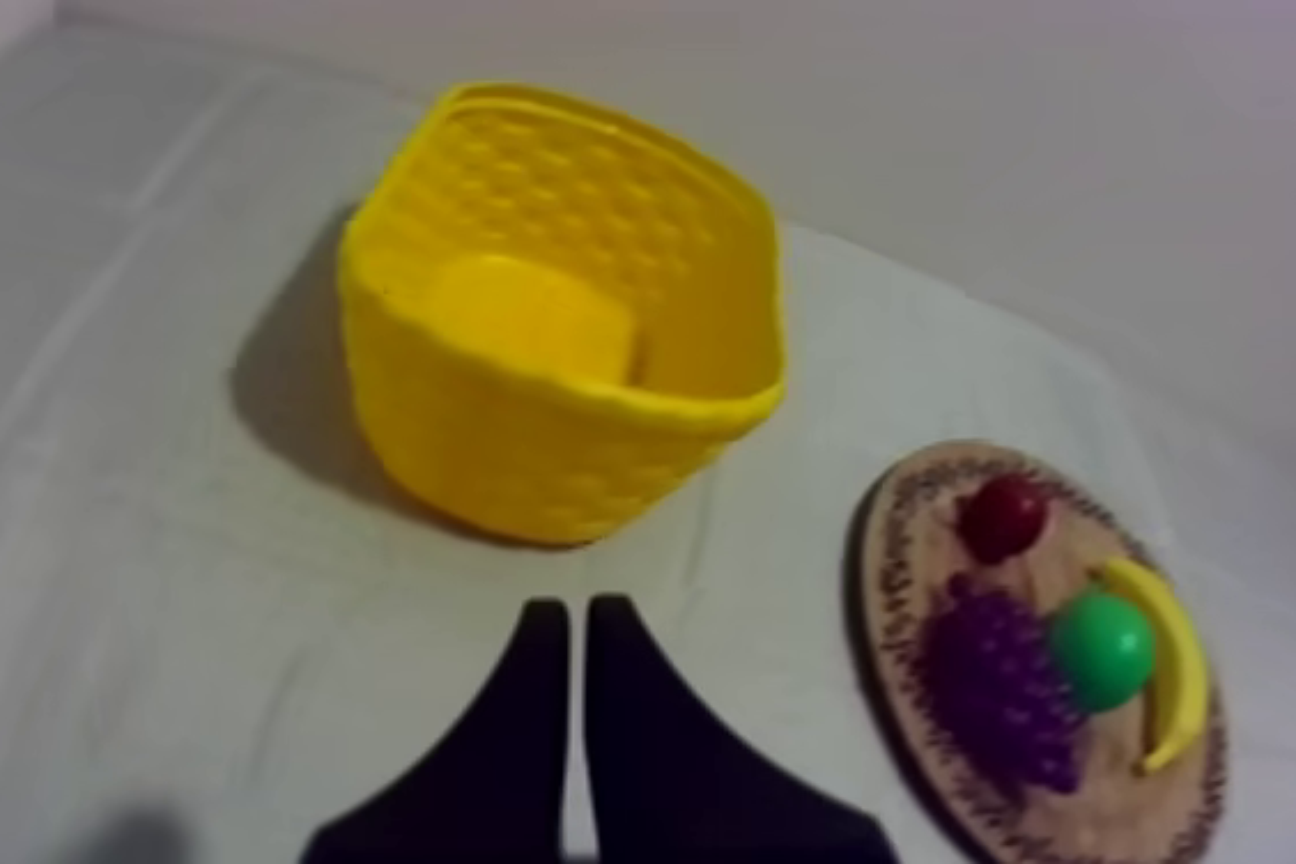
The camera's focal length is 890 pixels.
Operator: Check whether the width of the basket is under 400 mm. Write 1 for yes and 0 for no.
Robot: 1
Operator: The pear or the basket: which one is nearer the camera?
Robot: the basket
